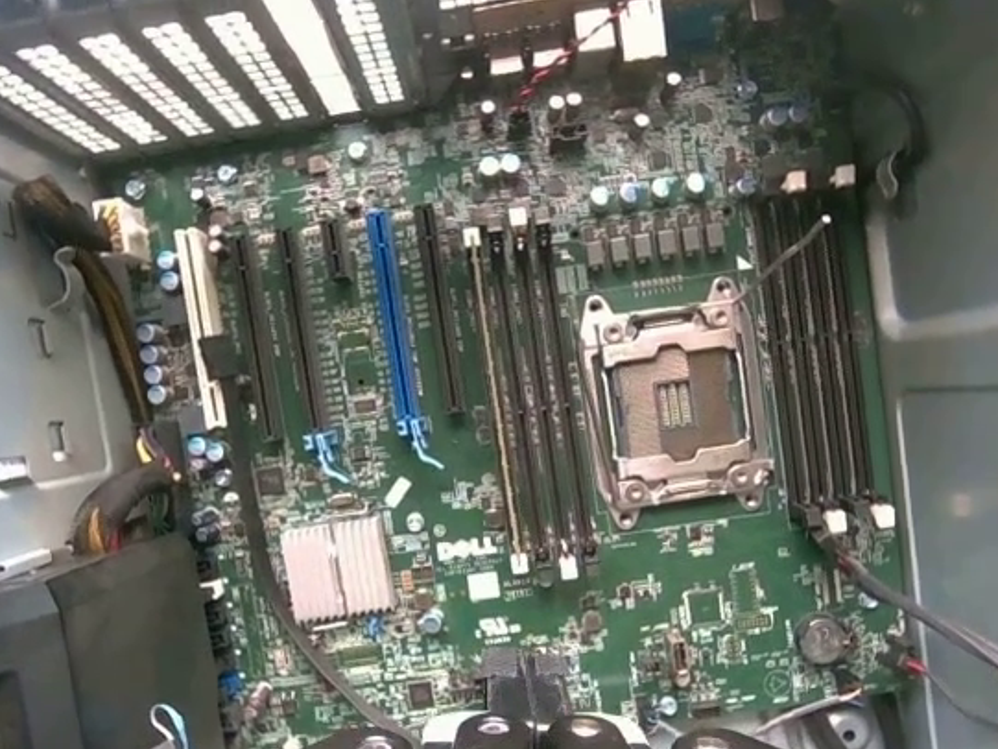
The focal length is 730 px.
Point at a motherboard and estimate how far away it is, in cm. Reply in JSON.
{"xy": [559, 412], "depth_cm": 31.9}
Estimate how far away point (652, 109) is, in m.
0.313
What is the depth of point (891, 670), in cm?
32.0
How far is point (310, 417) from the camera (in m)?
0.317
